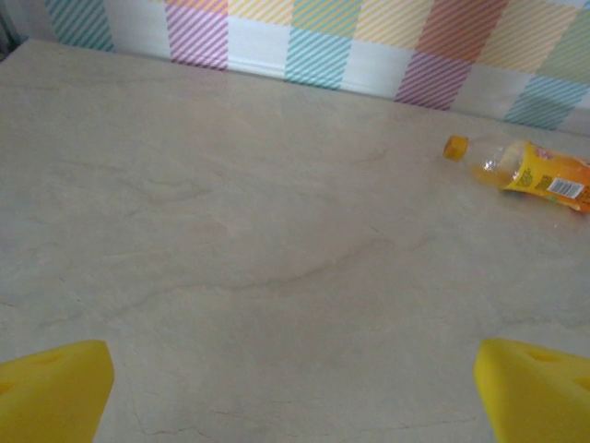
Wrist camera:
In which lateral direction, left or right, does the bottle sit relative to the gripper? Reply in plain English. Relative to the gripper, the bottle is on the right.
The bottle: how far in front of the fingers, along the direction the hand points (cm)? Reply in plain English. The along-axis distance from the fingertips to the bottle works out to 34 cm.
